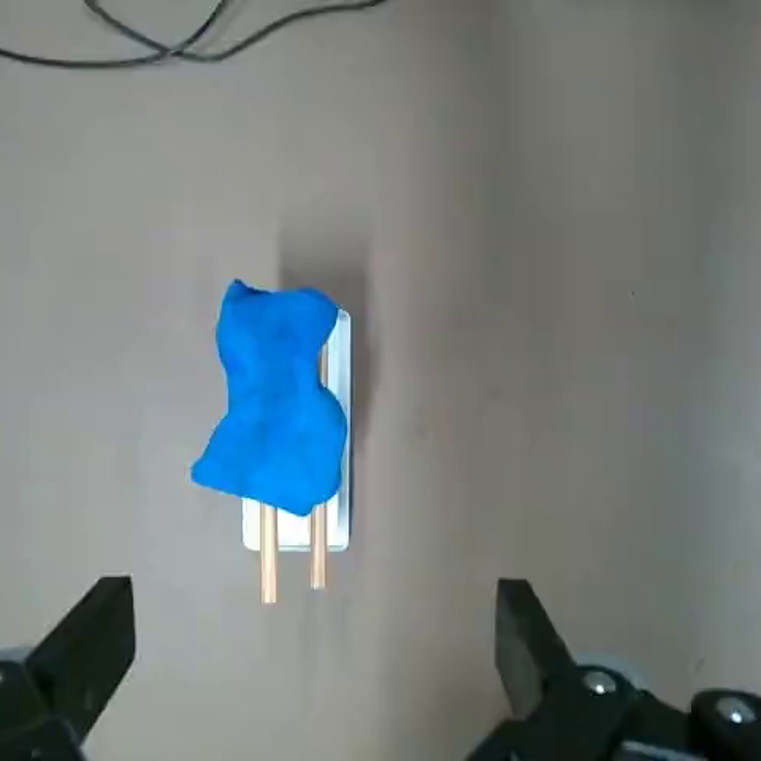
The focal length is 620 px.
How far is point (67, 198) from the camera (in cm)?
58.8
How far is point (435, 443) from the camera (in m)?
0.61
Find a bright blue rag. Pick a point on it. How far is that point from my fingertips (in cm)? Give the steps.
Where the fingertips would meet: at (319, 588), depth ≈ 15.6 cm
Bright blue rag: at (273, 452), depth ≈ 44.1 cm
Ahead = object depth - fingertip depth = 44.1 - 15.6 = 28.5 cm
Right of the fingertips ≈ -4.8 cm
Down from the fingertips ≈ -0.5 cm
Straight-line distance = √(ahead² + right² + down²) = √(28.5² + (-4.8)² + (-0.5)²) = 28.9 cm
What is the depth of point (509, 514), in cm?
61.9
